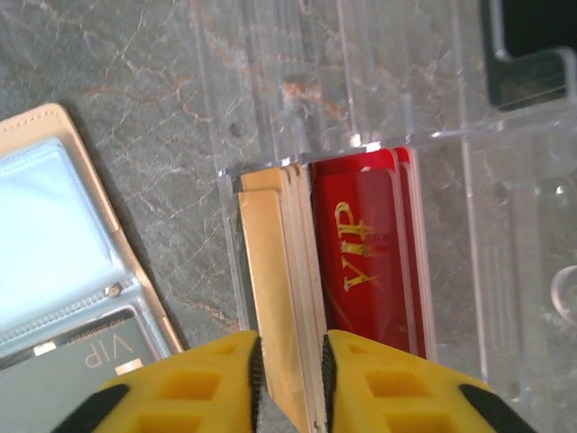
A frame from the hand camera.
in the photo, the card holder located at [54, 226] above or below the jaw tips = Above.
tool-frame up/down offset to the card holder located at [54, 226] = Up 0.5 cm.
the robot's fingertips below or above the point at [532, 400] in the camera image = Above.
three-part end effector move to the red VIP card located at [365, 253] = Right 2.1 cm, up 1.6 cm and forward 2.1 cm.
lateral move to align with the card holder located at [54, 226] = Left 9.8 cm.
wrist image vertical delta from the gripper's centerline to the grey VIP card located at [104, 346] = Down 4.3 cm.
